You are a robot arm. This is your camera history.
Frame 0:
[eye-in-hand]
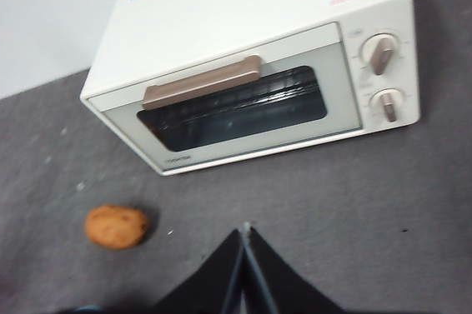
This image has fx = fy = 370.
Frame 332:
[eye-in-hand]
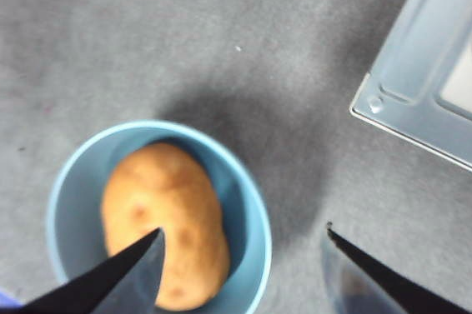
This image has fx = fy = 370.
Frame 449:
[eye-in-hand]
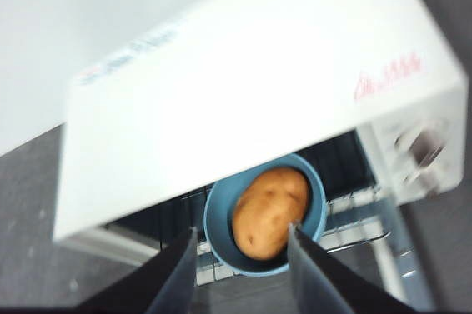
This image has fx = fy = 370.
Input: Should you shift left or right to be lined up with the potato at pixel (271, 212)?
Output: right
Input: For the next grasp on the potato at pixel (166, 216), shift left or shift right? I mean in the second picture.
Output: left
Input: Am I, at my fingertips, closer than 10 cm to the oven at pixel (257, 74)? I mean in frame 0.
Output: no
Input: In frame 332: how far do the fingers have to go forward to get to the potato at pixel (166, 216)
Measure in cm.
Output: about 4.0 cm
